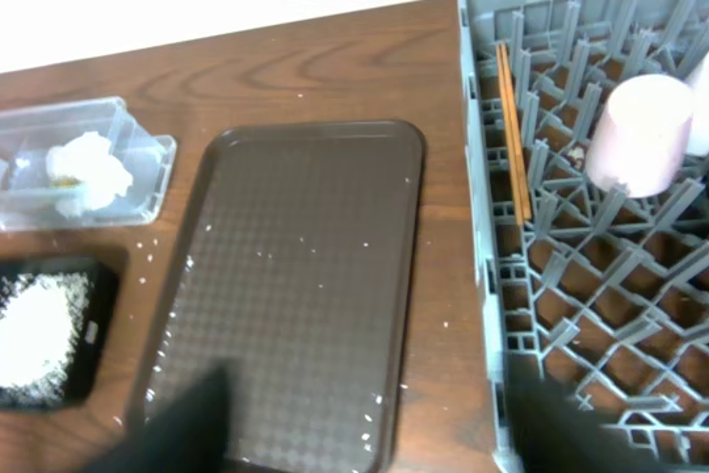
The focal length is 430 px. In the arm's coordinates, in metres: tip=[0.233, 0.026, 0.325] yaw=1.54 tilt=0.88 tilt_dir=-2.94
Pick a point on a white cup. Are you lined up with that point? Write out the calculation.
White cup: pixel (634, 153)
Where the gripper would land if lowered straight down: (459, 416)
Offset right in the image: about 0.158 m
Offset up in the image: about 0.190 m
Image right, in the arm's axes = (cos(yaw), sin(yaw)) = (cos(1.54), sin(1.54)) = (0.031, 1.000)
Image up, in the arm's axes = (-sin(yaw), cos(yaw)) = (-1.000, 0.031)
Move = offset right * image right + offset up * image up = 0.158 * (0.031, 1.000) + 0.190 * (-1.000, 0.031) = (-0.185, 0.164) m
New position = tip + move = (0.233, 0.026) + (-0.185, 0.164) = (0.048, 0.190) m
Length of the move = sqrt((-0.185)^2 + 0.164^2) = 0.247 m
Lined up (within 0.02 m)? 0.247 >= 0.02, so no
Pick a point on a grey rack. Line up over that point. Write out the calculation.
Grey rack: pixel (608, 297)
Where the gripper would land if lowered straight down: (459, 416)
Offset right in the image: about 0.144 m
Offset up in the image: about 0.101 m
Image right, in the arm's axes = (cos(yaw), sin(yaw)) = (cos(1.54), sin(1.54)) = (0.031, 1.000)
Image up, in the arm's axes = (-sin(yaw), cos(yaw)) = (-1.000, 0.031)
Move = offset right * image right + offset up * image up = 0.144 * (0.031, 1.000) + 0.101 * (-1.000, 0.031) = (-0.097, 0.147) m
New position = tip + move = (0.233, 0.026) + (-0.097, 0.147) = (0.136, 0.173) m
Length of the move = sqrt((-0.097)^2 + 0.147^2) = 0.176 m
Lined up before the move (within 0.02 m)? 0.176 >= 0.02, so no
